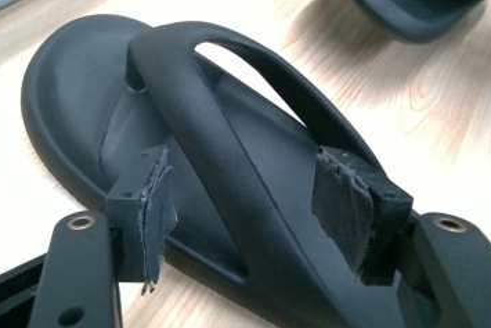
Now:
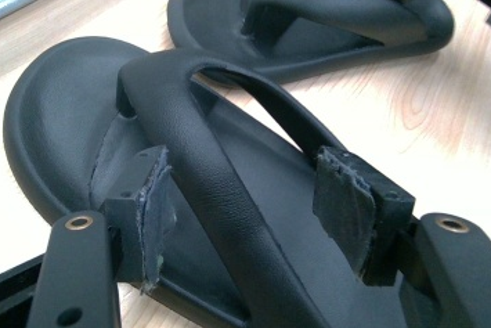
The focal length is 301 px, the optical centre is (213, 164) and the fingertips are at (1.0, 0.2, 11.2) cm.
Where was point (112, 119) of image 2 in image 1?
[122, 91]
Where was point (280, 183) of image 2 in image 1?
[281, 154]
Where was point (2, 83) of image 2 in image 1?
[20, 57]
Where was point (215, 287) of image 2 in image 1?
[215, 246]
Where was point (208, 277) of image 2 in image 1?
[208, 236]
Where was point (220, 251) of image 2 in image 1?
[225, 219]
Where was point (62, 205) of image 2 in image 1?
[75, 167]
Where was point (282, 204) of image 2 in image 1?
[283, 174]
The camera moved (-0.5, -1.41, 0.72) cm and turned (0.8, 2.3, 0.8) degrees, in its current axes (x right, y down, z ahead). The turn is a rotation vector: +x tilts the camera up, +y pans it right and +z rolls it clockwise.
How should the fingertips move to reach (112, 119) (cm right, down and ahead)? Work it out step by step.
Match in image 1: (122, 91)
Lens distortion: small
With the camera's turn undone = (122, 91) rotated by (-0.8, -2.3, -0.8) degrees = (108, 96)
Parallax in y = 96 - 119 = -23 px
Pixels from centre = 96 - 164 = -68 px
Depth = (focal length × move down - pixels from centre × move ahead) / parallax = (301 × (-1.41) - (-68) × 0.72) / (-23) = (-424.41 - (-48.96)) / (-23) = -375.45 / (-23) = 16.3 cm
Right of the camera = (x - centre x) × depth / focal length = (112 - 213) × 16.3 / 301 = -5.5 cm
Down from the camera = (y - centre y) × depth / focal length = (119 - 164) × 16.3 / 301 = -2.4 cm
Offset = (right, down, depth) - fingertips = (-5.5, -2.4, 16.3) - (1.0, 0.2, 11.2) = (-6.5, -2.6, 5.1) cm
Between the fingers? no
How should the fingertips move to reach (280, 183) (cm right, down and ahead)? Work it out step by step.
Match in image 1: (281, 154)
Lens distortion: small
With the camera's turn undone = (281, 154) rotated by (-0.8, -2.3, -0.8) degrees = (268, 157)
Parallax in y = 157 - 183 = -26 px
Pixels from centre = 157 - 164 = -7 px
Depth = (focal length × move down - pixels from centre × move ahead) / parallax = (301 × (-1.41) - (-7) × 0.72) / (-26) = (-424.41 - (-5.04)) / (-26) = -419.37 / (-26) = 16.1 cm
Right of the camera = (x - centre x) × depth / focal length = (280 - 213) × 16.1 / 301 = 3.6 cm
Down from the camera = (y - centre y) × depth / focal length = (183 - 164) × 16.1 / 301 = 1.0 cm
Offset = (right, down, depth) - fingertips = (3.6, 1.0, 16.1) - (1.0, 0.2, 11.2) = (2.6, 0.8, 4.9) cm
Between the fingers? no
